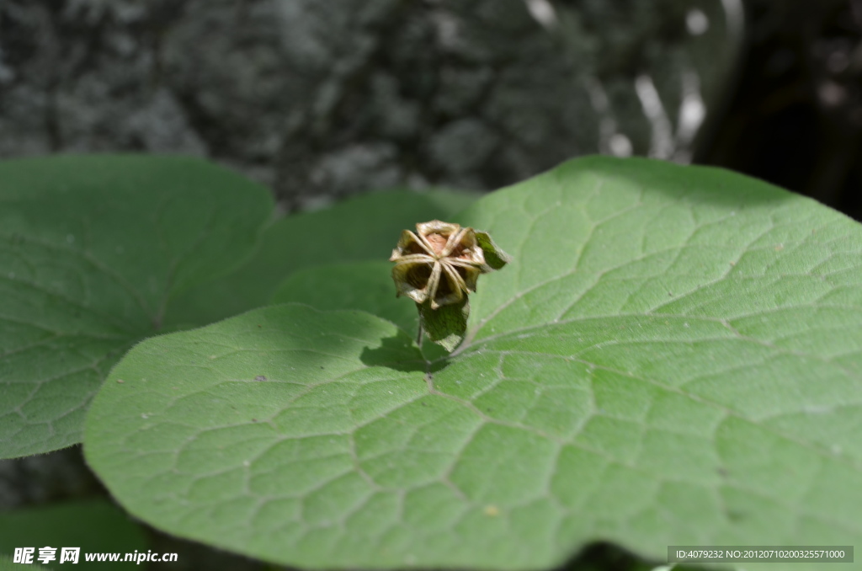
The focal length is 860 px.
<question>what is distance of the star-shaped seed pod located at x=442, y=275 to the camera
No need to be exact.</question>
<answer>13 centimetres or so.</answer>
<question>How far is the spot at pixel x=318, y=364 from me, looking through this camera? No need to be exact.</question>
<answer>It's 13 centimetres away.</answer>
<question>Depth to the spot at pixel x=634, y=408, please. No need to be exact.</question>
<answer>Close to 11 centimetres.</answer>
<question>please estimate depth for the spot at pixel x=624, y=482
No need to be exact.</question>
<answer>Looks like 11 centimetres.</answer>
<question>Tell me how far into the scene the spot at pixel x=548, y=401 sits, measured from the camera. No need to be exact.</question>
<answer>Maybe 12 centimetres.</answer>
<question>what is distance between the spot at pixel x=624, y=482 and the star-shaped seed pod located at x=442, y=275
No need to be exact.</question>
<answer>The distance is about 4 centimetres.</answer>
